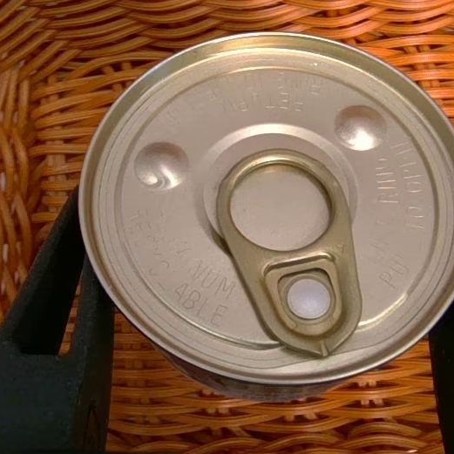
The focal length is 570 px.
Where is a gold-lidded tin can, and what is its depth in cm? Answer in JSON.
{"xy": [272, 133], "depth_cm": 10.0}
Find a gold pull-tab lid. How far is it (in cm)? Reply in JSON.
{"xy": [299, 281], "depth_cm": 9.0}
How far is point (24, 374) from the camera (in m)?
0.080
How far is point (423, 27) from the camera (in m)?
0.171
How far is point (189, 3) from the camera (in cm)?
15.8
